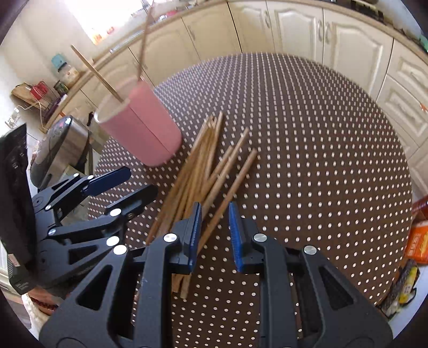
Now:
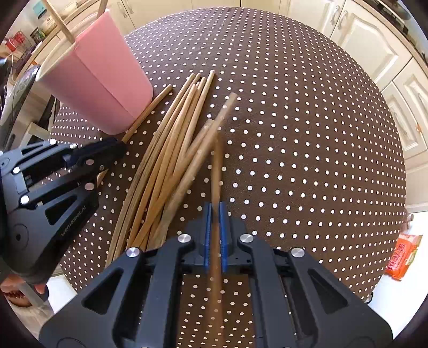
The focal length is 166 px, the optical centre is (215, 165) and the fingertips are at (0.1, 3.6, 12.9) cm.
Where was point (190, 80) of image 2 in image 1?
[207, 120]
